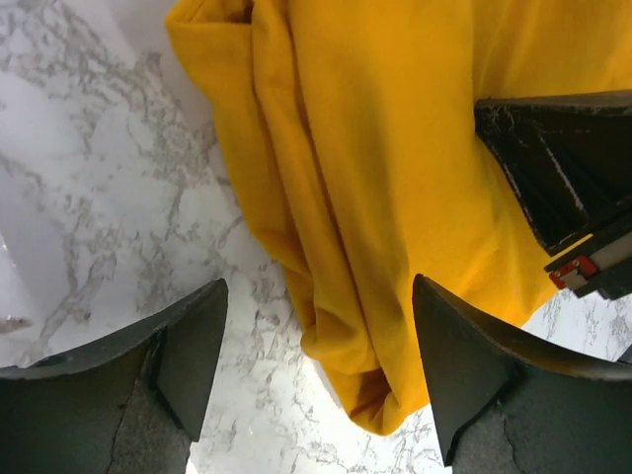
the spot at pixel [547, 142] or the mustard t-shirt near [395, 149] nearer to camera The mustard t-shirt near [395, 149]
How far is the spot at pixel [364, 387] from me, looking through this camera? About 18.7 cm
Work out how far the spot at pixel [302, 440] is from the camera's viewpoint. About 19.2 cm
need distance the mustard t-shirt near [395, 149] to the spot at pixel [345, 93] About 2.6 cm
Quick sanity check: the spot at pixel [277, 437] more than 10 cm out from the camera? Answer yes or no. Yes
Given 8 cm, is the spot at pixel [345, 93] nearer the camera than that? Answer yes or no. No
